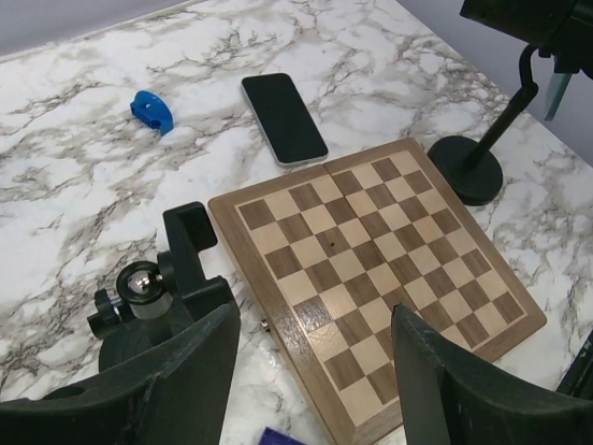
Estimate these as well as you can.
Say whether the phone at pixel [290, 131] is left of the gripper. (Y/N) Y.
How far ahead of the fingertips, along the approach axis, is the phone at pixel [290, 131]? Roughly 38.9 centimeters.
